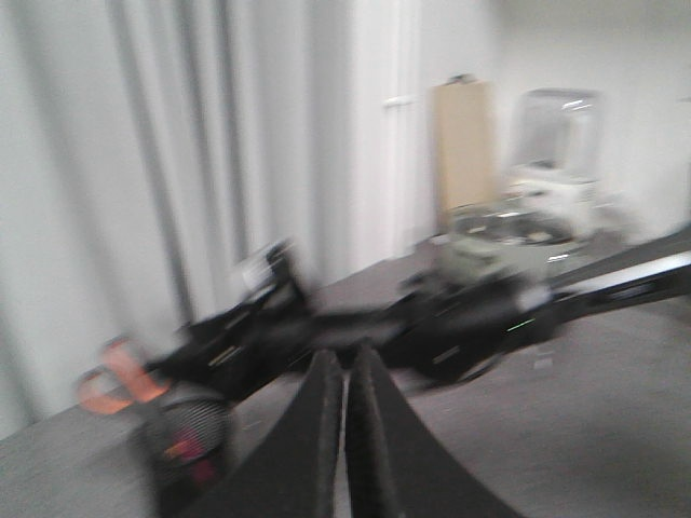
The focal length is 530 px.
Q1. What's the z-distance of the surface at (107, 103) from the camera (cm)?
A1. 64.1 centimetres

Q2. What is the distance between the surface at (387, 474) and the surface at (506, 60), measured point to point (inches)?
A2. 61.2 inches

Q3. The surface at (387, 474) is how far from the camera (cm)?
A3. 7.0 centimetres

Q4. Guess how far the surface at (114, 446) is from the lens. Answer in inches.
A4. 24.0 inches

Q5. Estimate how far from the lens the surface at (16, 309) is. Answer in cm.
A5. 59.1 centimetres

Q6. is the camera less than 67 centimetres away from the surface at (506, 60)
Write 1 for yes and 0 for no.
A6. 0

